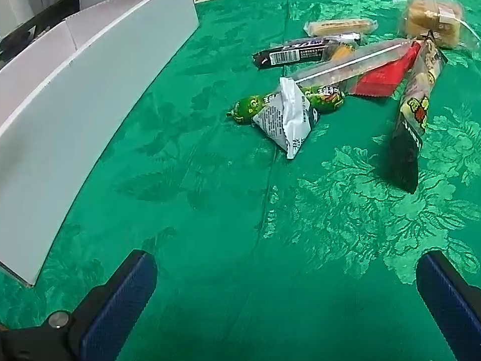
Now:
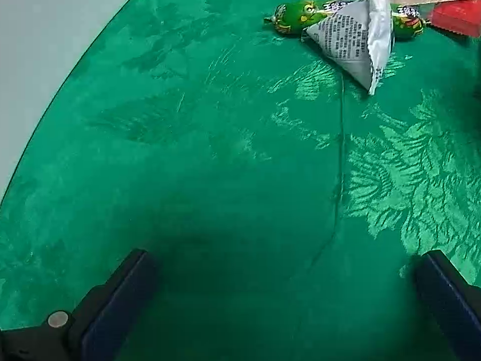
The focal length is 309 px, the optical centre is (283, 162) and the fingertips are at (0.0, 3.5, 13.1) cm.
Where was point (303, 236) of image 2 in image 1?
[237, 252]
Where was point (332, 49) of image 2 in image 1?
[267, 130]
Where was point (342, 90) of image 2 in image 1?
[274, 158]
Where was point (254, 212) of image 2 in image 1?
[210, 238]
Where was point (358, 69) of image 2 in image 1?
[282, 142]
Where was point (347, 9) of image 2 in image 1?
[273, 101]
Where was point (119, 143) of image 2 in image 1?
[134, 202]
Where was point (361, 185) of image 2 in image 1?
[277, 218]
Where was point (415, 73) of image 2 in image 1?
[333, 136]
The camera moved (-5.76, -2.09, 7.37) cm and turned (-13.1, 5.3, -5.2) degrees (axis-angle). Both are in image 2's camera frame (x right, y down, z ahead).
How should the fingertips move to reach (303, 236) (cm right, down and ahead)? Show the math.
In image 1: (237, 252)
Lens distortion: small
With the camera's turn undone = (237, 252) rotated by (13.1, -5.3, 5.2) degrees = (205, 174)
Shift in x = 205 - 303 = -98 px
Pixels from centre = 205 - 283 = -78 px
Depth = (focal length · move right - pixels from centre · move ahead) / shift = (309 · (-5.76) - (-78) · 7.37) / (-98) = (-1779.84 - (-574.86)) / (-98) = -1204.98 / (-98) = 12.3 cm
Right of the camera = (x - centre x) · depth / focal length = (303 - 283) · 12.3 / 309 = 0.8 cm
Down from the camera = (y - centre y) · depth / focal length = (236 - 162) · 12.3 / 309 = 2.9 cm
Offset = (right, down, depth) - fingertips = (0.8, 2.9, 12.3) - (0.0, 3.5, 13.1) = (0.8, -0.6, -0.8) cm
Is that point where the fingertips would close? yes
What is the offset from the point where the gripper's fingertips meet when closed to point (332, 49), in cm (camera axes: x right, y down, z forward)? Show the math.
In image 1: (267, 130)
Lens distortion: small
With the camera's turn undone = (267, 130) rotated by (13.1, -5.3, 5.2) degrees = (243, 52)
Shift in x = 243 - 332 = -89 px
Pixels from centre = 243 - 283 = -40 px
Depth = (focal length · move right - pixels from centre · move ahead) / shift = (309 · (-5.76) - (-40) · 7.37) / (-89) = (-1779.84 - (-294.8)) / (-89) = -1485.04 / (-89) = 16.7 cm
Right of the camera ≈ 2.8 cm
Down from the camera ≈ -6.4 cm
Offset = (right, down, depth) - fingertips = (2.8, -6.4, 16.7) - (0.0, 3.5, 13.1) = (2.8, -9.9, 3.6) cm
Is that point where the fingertips would close? no
